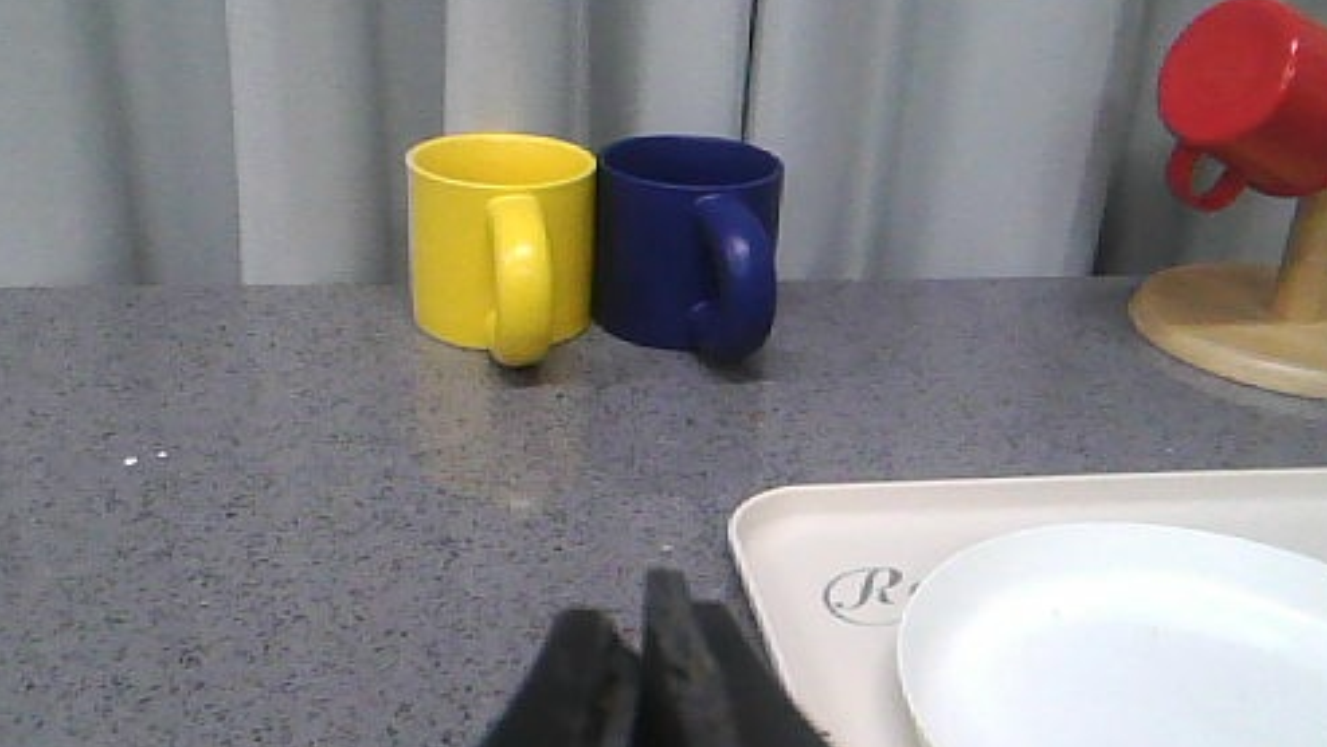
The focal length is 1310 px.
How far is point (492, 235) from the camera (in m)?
0.580
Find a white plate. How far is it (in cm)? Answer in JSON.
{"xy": [1215, 737], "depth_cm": 38.8}
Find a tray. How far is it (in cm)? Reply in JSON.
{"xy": [834, 560], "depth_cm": 46.7}
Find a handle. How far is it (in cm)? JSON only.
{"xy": [522, 280], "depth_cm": 56.3}
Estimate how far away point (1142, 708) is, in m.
0.399
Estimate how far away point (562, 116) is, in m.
0.669
